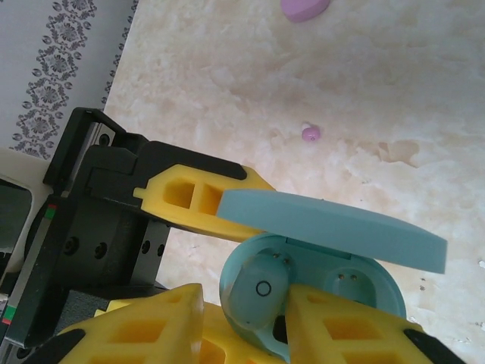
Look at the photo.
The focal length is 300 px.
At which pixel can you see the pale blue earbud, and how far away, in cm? x=261, y=284, 9 cm
